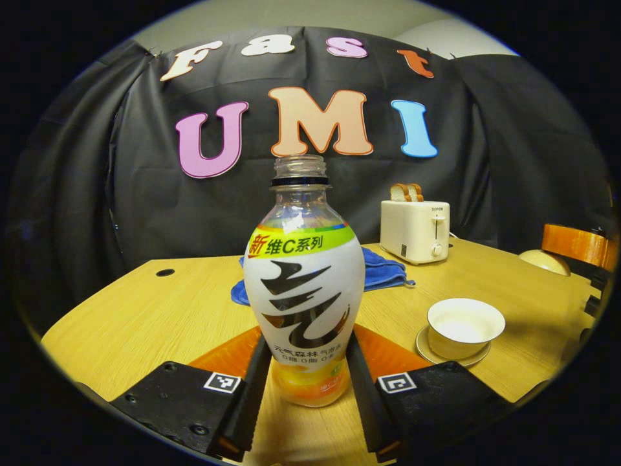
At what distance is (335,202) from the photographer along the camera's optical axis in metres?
0.787

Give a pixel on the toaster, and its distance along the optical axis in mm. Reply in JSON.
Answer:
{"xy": [414, 224], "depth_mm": 484}

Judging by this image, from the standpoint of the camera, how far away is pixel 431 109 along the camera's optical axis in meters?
0.737

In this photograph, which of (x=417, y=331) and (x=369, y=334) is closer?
(x=369, y=334)

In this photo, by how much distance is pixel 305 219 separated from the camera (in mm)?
97

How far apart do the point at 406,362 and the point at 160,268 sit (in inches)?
26.20

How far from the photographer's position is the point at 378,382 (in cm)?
6.3

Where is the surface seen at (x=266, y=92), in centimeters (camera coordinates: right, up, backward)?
(-18.0, 65.2, -65.2)

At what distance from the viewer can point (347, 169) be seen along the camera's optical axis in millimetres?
766

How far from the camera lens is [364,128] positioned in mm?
737

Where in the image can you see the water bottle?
[303, 290]

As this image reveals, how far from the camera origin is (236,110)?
2.191 ft

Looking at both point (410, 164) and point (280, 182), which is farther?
point (410, 164)

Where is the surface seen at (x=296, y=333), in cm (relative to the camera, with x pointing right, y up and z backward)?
(-0.7, -5.7, -9.3)

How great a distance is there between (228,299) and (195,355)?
167mm

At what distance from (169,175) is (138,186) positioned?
7.18 inches

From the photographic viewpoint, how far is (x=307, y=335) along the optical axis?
93 mm

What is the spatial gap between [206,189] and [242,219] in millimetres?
208

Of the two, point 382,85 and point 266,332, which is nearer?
point 266,332
